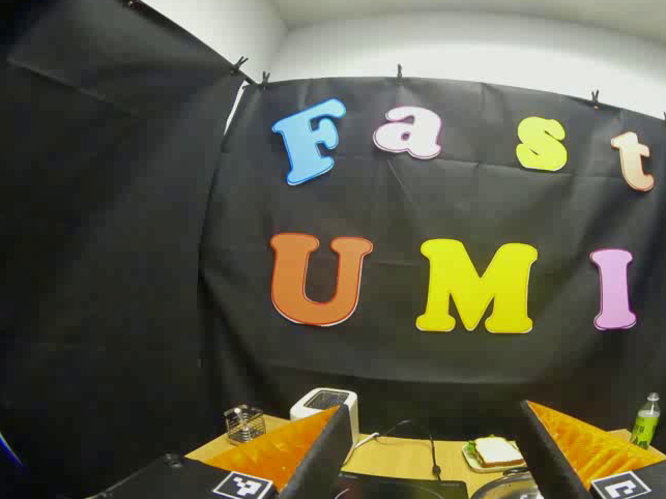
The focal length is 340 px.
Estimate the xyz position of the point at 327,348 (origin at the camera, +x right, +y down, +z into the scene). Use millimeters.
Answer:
(-27, 320, 926)

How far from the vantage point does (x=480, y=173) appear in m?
0.92

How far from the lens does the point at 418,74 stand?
1197 mm

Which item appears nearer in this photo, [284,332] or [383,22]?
[284,332]

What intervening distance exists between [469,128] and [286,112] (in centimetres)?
67.4

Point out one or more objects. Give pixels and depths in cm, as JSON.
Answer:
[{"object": "sandwich", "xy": [495, 453], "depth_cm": 54.9}]

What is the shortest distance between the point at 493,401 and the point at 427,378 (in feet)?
0.68

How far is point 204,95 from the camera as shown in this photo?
103.9 centimetres

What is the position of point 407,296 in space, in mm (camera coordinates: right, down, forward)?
(206, 151, 902)

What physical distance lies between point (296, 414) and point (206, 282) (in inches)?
24.54

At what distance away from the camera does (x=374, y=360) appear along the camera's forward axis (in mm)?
883

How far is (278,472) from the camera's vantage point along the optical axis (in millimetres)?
91

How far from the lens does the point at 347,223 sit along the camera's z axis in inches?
39.44

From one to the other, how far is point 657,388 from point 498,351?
0.57 metres

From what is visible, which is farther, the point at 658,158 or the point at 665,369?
the point at 658,158

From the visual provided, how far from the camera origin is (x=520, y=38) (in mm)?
1236

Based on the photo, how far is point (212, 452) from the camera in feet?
1.92

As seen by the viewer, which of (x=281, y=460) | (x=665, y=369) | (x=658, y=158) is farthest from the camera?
(x=658, y=158)
